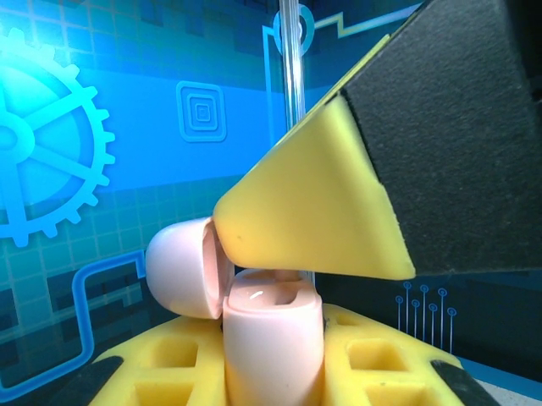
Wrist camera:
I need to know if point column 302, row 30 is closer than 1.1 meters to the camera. yes
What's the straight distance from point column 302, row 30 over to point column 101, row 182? About 0.598 meters, straight-line.
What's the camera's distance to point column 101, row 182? Roughly 0.520 meters from the viewpoint.
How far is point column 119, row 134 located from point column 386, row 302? 0.675 meters
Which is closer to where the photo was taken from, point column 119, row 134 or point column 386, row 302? Point column 119, row 134.
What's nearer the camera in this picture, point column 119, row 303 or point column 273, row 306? Point column 273, row 306 is closer to the camera.
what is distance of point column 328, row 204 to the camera 0.060 meters, roughly.
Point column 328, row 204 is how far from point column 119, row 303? Straight line: 0.578 meters.
